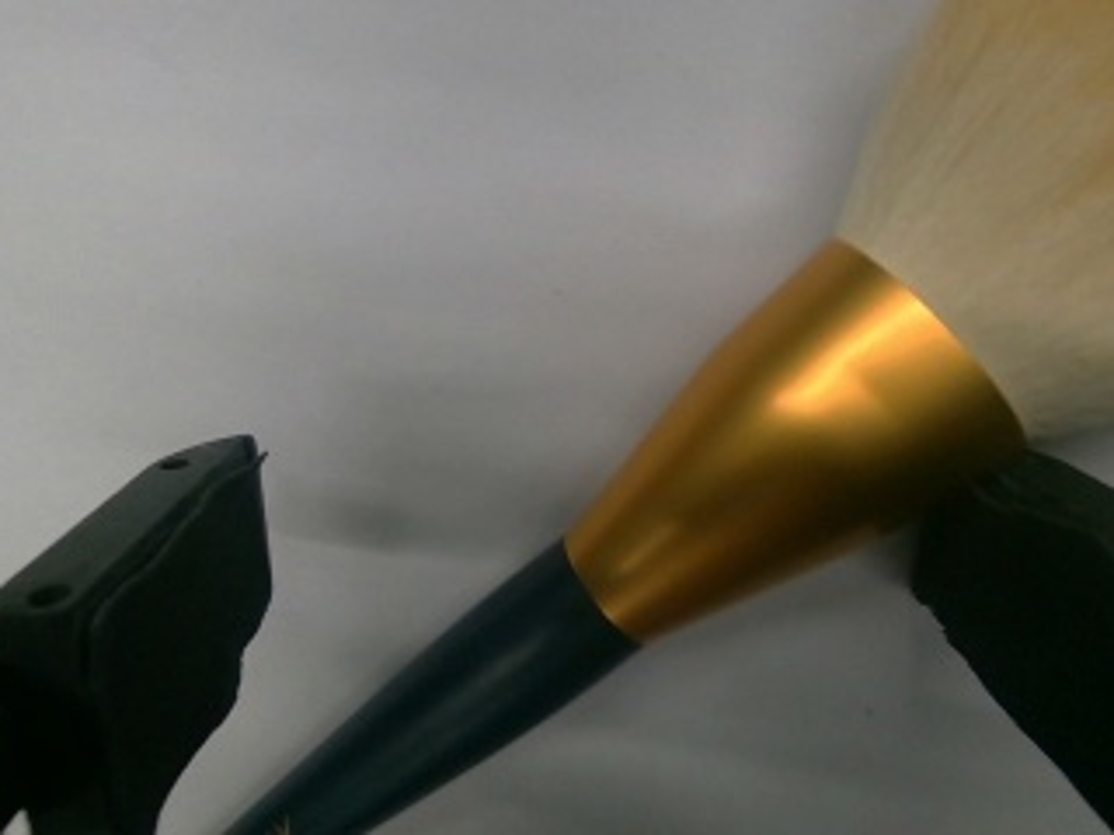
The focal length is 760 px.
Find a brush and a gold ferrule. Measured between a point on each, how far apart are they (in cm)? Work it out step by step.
Brush: at (1021, 304), depth: about 7.5 cm
Gold ferrule: at (840, 412), depth: about 7.9 cm
Gap across the image: about 1.9 cm
Depth gap = 7.9 - 7.5 = 0.4 cm
Straight-line distance = sqrt(gap across the image^2 + depth gap^2) = sqrt(1.9^2 + 0.4^2) = 1.9 cm
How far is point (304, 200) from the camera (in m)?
0.107
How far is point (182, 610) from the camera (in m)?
0.071
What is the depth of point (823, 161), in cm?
9.5
